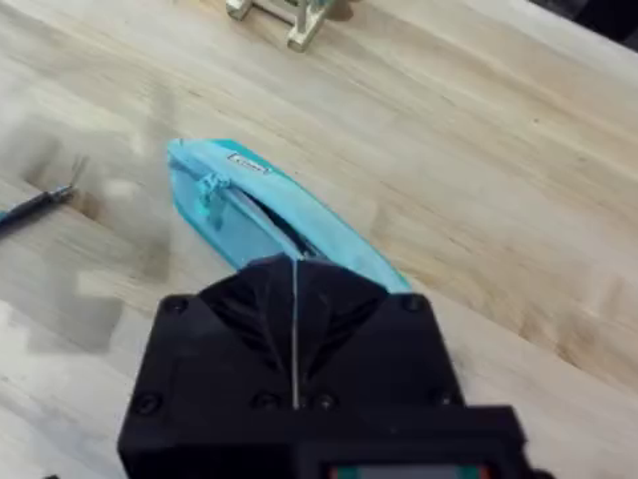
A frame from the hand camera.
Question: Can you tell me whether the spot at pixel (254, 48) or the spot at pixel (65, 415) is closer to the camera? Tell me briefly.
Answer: I'd say the spot at pixel (65, 415).

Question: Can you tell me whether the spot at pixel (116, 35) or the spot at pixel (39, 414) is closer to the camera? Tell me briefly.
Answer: I'd say the spot at pixel (39, 414).

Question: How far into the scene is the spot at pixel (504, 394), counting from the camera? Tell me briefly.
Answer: Roughly 0.400 metres.

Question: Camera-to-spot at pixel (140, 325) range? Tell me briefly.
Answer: The depth is 0.384 metres.

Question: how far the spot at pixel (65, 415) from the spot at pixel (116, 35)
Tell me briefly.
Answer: Straight line: 0.339 metres.

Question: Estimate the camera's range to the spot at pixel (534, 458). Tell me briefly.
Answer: 0.389 metres or so.

